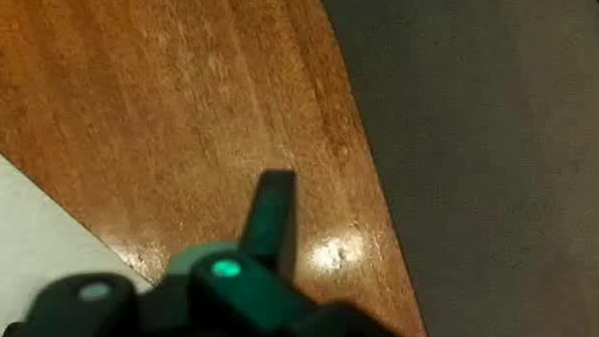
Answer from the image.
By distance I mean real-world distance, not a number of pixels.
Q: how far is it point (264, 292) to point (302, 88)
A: The estimated distance from point (302, 88) to point (264, 292) is 36.7 centimeters.
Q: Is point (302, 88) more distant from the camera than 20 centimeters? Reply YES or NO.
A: YES
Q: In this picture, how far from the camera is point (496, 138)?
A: By my estimate, point (496, 138) is 123.1 centimeters from the camera.
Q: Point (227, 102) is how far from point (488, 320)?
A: The distance separating point (488, 320) and point (227, 102) is roughly 94.1 centimeters.
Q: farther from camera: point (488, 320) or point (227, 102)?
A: For point (488, 320) versus point (227, 102), the deeper object is point (488, 320).
